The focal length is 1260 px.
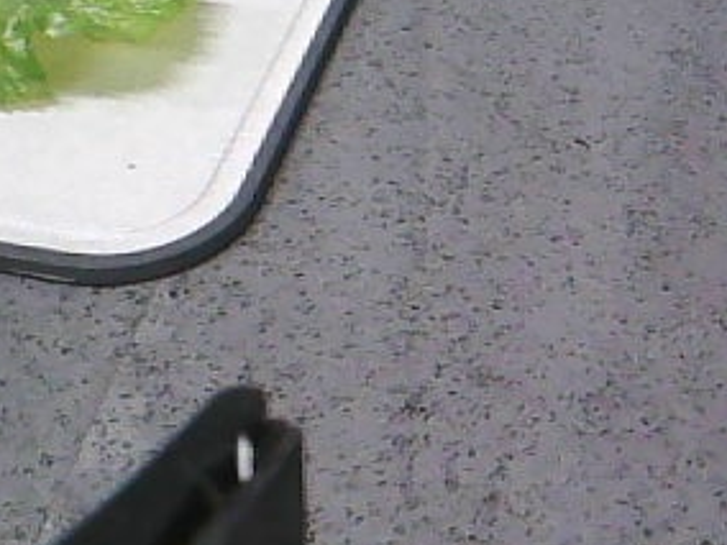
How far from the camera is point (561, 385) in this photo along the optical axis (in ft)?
1.205

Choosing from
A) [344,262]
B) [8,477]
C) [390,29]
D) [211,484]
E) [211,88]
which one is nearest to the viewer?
[211,484]

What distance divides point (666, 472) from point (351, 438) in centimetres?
8.6

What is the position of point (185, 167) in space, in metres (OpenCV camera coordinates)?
(-0.058, -0.035, 0.423)

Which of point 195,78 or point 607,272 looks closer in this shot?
point 607,272

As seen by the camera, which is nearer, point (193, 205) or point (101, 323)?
point (101, 323)

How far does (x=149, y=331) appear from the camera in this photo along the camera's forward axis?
382 mm

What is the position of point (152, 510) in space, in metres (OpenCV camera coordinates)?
(-0.014, 0.016, 0.094)

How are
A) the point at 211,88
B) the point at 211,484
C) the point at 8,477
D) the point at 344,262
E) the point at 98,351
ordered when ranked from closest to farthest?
1. the point at 211,484
2. the point at 8,477
3. the point at 98,351
4. the point at 344,262
5. the point at 211,88

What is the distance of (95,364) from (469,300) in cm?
10.9

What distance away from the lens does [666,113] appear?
1.504ft

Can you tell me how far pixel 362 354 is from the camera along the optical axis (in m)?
0.376

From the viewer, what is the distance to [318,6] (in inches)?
19.38

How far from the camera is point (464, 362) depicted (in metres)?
0.374

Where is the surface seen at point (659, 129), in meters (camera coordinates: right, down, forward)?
(0.108, -0.052, 0.452)

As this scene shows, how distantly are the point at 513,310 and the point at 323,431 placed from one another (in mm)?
71

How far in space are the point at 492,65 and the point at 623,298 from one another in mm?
128

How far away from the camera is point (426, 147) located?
1.455 ft

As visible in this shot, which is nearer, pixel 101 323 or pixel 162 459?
pixel 162 459

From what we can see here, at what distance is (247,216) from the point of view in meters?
0.410

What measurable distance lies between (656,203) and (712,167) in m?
0.031

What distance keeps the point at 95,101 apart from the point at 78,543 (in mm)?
373

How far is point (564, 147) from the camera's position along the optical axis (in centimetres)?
44.4
